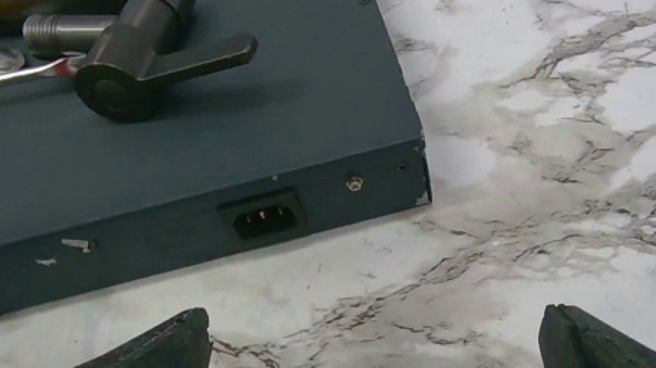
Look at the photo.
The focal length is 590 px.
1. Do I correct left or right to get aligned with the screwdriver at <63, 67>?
Left, as far as I can tell.
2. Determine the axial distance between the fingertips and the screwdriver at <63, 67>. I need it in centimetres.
Around 14.9 centimetres to go.
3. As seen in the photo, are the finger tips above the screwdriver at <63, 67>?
No.
